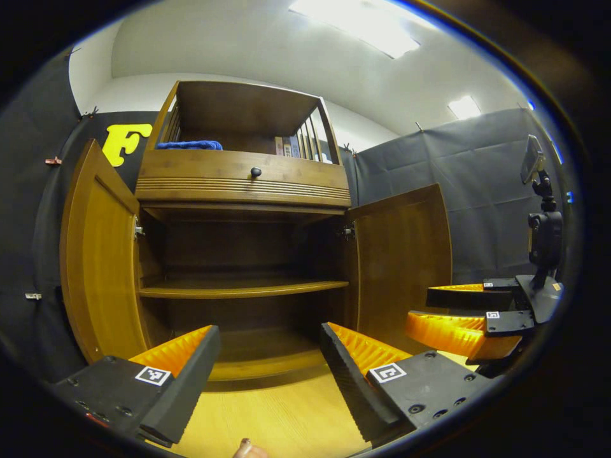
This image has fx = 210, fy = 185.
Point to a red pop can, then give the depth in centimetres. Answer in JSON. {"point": null, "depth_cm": null}
If I'm looking through this camera, how far away is the surface at [222, 231] (centimetres)? Answer in JSON. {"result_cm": 68.3}
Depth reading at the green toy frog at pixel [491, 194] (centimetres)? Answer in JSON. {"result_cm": null}
i need the depth for the shoe cabinet at pixel [242, 254]
I need it in centimetres. Answer in JSON. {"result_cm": 70.3}
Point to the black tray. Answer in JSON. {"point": null}
